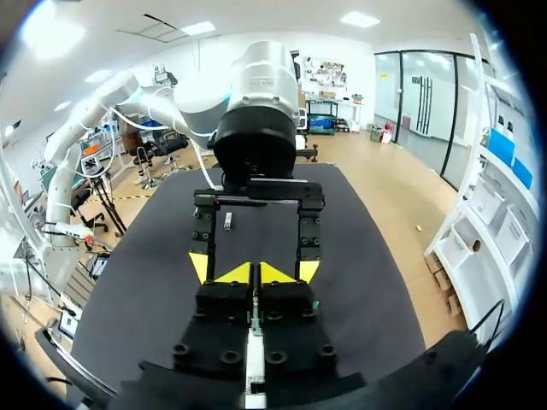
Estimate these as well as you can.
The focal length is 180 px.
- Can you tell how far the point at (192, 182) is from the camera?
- About 0.61 meters.
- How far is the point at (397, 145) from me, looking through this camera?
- About 2.92 meters.
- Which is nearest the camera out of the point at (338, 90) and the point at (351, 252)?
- The point at (351, 252).
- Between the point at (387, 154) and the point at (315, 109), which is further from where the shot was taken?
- The point at (315, 109).
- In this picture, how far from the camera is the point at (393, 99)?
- About 2.76 meters.
